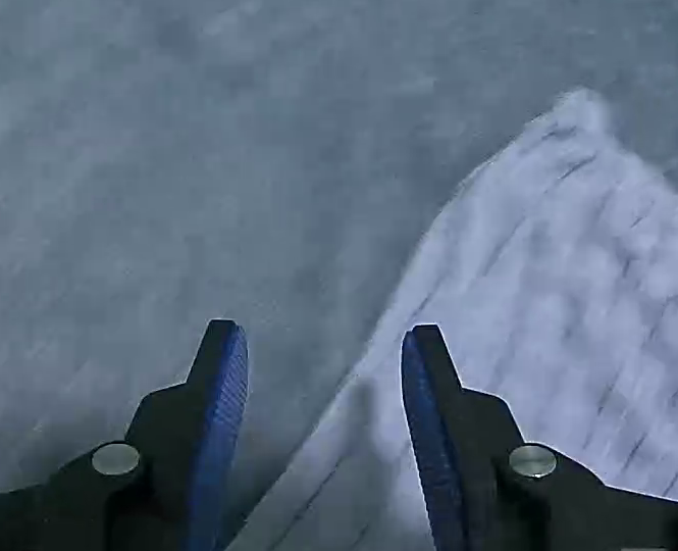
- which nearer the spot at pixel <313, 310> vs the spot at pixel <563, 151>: the spot at pixel <313, 310>
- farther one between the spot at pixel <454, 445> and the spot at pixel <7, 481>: the spot at pixel <7, 481>
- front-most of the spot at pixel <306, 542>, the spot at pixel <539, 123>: the spot at pixel <306, 542>
